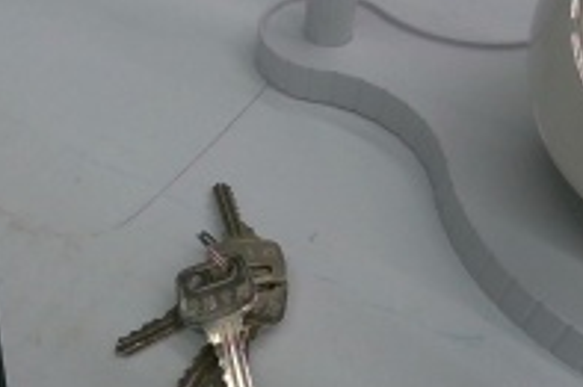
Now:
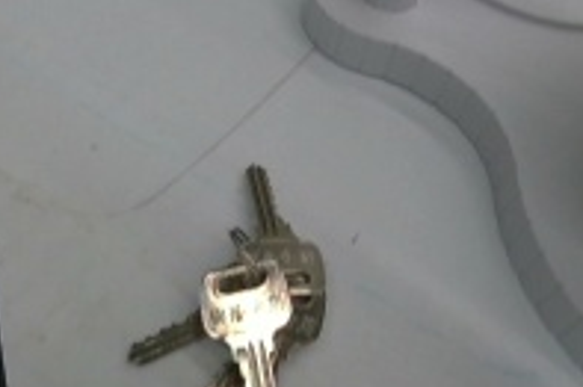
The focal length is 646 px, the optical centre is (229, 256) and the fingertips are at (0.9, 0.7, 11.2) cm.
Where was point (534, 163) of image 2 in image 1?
[464, 160]
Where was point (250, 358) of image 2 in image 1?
[222, 337]
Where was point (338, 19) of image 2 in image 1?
[286, 57]
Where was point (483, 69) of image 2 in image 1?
[415, 87]
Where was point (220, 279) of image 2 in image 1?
[192, 274]
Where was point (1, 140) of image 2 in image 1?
out of view
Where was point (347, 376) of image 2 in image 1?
[312, 350]
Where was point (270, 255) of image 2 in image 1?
[236, 251]
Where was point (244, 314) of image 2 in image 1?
[215, 302]
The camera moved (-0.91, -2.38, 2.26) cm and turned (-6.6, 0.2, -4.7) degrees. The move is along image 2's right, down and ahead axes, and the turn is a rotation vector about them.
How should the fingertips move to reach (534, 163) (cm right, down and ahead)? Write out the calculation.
Match in image 1: (464, 160)
Lens distortion: small
Without the rotation = (464, 160) rotated by (6.6, -0.2, 4.7) degrees = (477, 103)
Disparity in y = 103 - 163 = -60 px
Pixels from centre = 103 - 256 = -153 px
Depth = (focal length · move down - pixels from centre · move ahead) / disparity = (646 · (-2.38) - (-153) · 2.26) / (-60) = (-1537.48 - (-345.78)) / (-60) = -1191.7 / (-60) = 19.9 cm
Right of the camera = (x - centre x) · depth / focal length = (534 - 229) · 19.9 / 646 = 9.4 cm
Down from the camera = (y - centre y) · depth / focal length = (163 - 256) · 19.9 / 646 = -2.9 cm
Offset = (right, down, depth) - fingertips = (9.4, -2.9, 19.9) - (0.9, 0.7, 11.2) = (8.5, -3.6, 8.7) cm
Between the fingers? no
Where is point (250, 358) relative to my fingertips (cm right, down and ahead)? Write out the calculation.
Match in image 1: (222, 337)
Lens distortion: small
Without the rotation = (222, 337) rotated by (6.6, -0.2, 4.7) degrees = (216, 261)
Disparity in y = 261 - 358 = -97 px
Pixels from centre = 261 - 256 = 5 px
Depth = (focal length · move down - pixels from centre · move ahead) / disparity = (646 · (-2.38) - 5 · 2.26) / (-97) = (-1537.48 - 11.3) / (-97) = -1548.78 / (-97) = 16.0 cm
Right of the camera = (x - centre x) · depth / focal length = (250 - 229) · 16.0 / 646 = 0.5 cm
Down from the camera = (y - centre y) · depth / focal length = (358 - 256) · 16.0 / 646 = 2.5 cm
Offset = (right, down, depth) - fingertips = (0.5, 2.5, 16.0) - (0.9, 0.7, 11.2) = (-0.4, 1.8, 4.8) cm
Between the fingers? no
